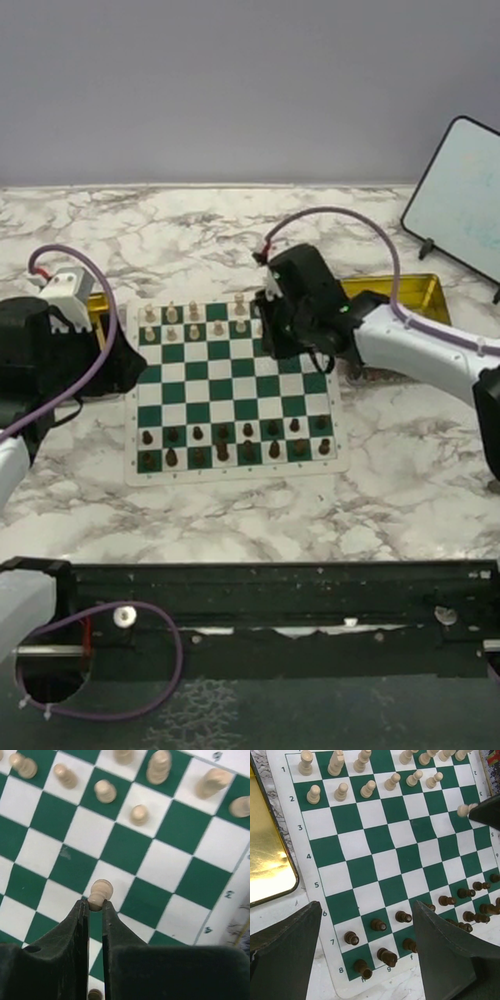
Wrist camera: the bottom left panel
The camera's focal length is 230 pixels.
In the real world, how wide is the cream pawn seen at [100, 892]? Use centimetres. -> 1.4cm.
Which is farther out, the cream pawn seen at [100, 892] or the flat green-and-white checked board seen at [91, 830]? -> The flat green-and-white checked board.
